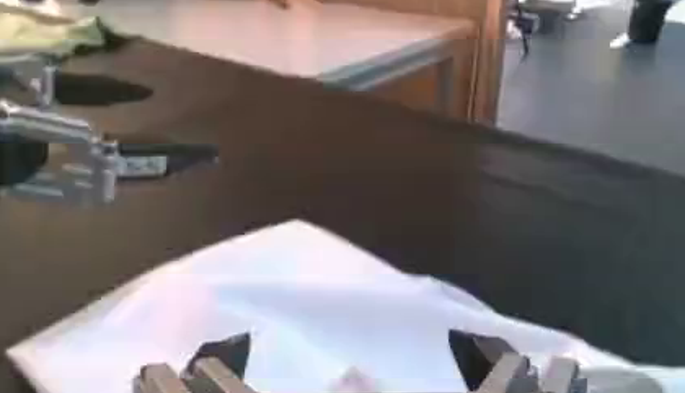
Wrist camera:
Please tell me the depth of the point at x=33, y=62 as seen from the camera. The depth is 29.8cm.
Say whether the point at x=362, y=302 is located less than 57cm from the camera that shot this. Yes
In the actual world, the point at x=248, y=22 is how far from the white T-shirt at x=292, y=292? Roughly 104.1cm in a straight line.
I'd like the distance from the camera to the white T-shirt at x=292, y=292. Maybe 32.8cm.
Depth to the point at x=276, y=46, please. Looks like 102.1cm.
